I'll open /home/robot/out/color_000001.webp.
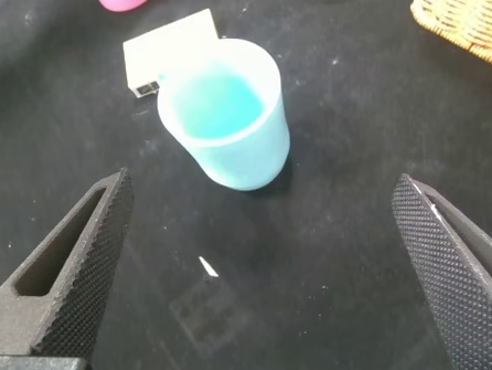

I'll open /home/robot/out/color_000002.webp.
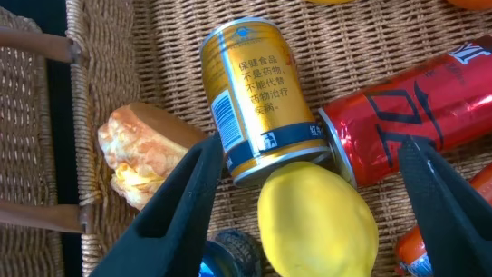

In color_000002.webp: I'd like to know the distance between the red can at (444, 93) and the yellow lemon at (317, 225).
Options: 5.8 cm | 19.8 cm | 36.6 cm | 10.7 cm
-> 10.7 cm
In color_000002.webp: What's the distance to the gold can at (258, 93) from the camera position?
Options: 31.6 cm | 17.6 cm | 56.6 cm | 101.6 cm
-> 17.6 cm
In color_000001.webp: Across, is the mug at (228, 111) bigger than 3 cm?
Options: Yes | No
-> Yes
